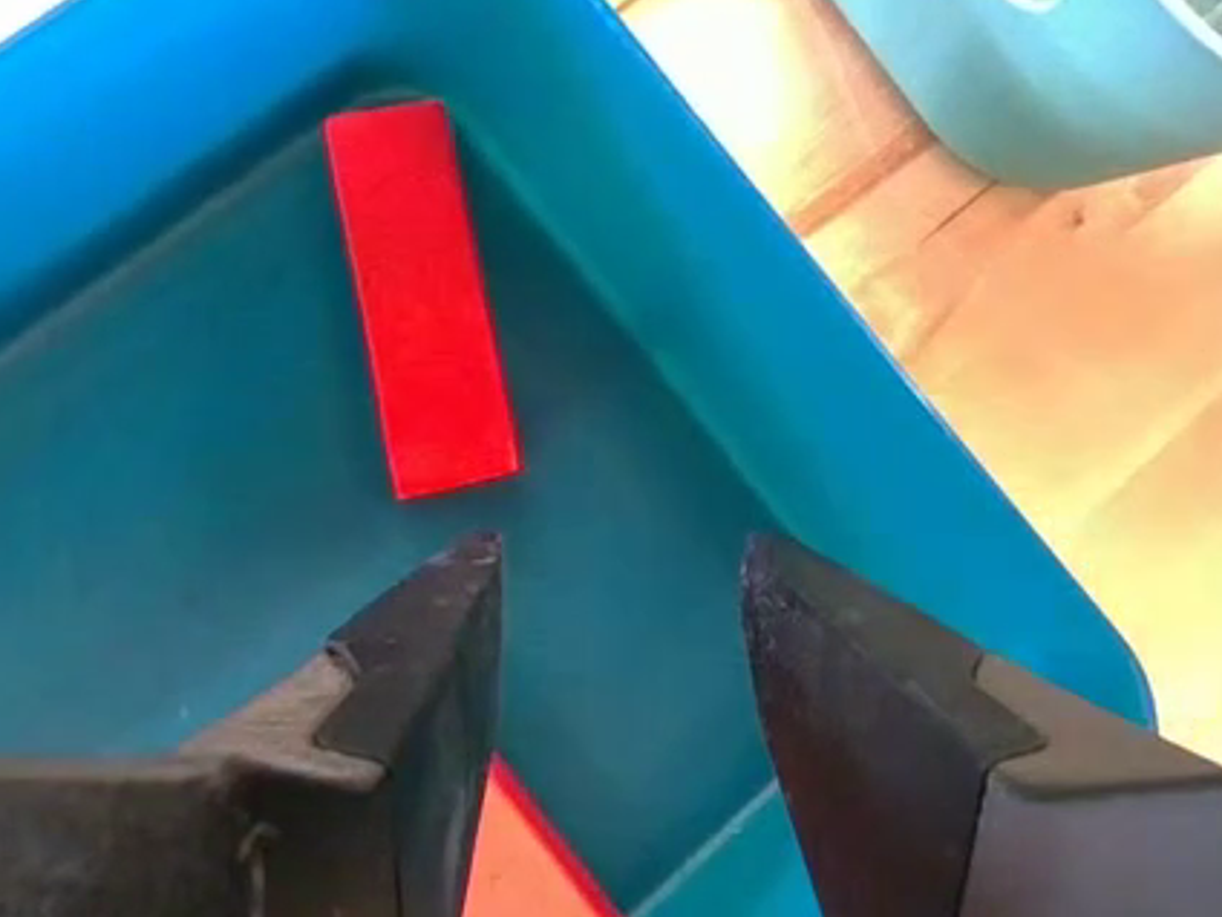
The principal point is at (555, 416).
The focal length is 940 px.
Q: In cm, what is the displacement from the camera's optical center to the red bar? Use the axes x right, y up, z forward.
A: [-2.6, 2.2, 17.9]
